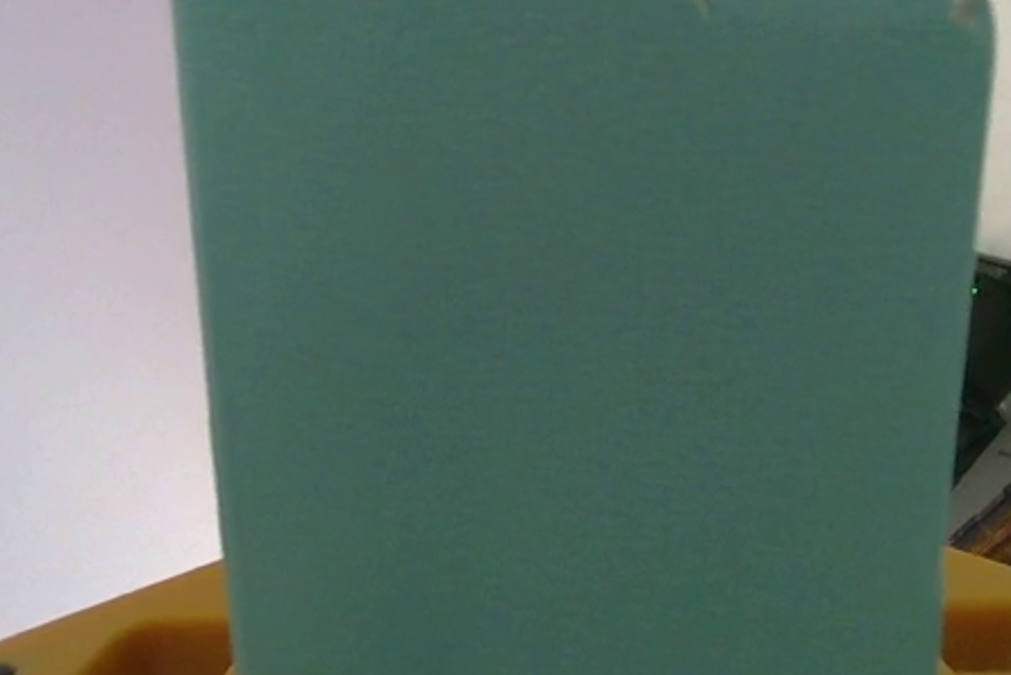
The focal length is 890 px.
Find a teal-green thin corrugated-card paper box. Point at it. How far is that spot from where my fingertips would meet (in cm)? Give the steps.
Where the fingertips would meet: at (595, 565), depth ≈ 9.4 cm
Teal-green thin corrugated-card paper box: at (585, 253), depth ≈ 5.0 cm
Ahead = object depth - fingertip depth = 5.0 - 9.4 = -4.4 cm
Right of the fingertips ≈ -0.1 cm
Down from the fingertips ≈ -3.4 cm
Distance = √(ahead² + right² + down²) = √((-4.4)² + (-0.1)² + (-3.4)²) = 5.6 cm
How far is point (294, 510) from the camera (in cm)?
5.3
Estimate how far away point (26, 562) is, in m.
0.677
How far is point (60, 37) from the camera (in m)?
0.628
